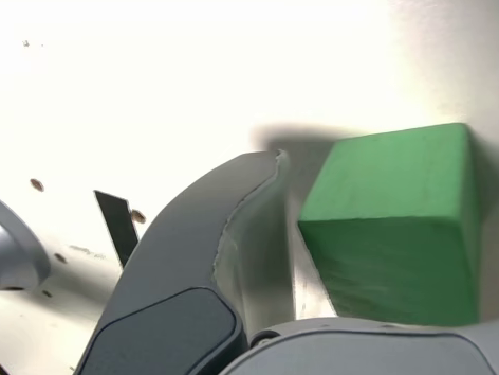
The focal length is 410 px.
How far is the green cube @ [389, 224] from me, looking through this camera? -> 3.8 inches
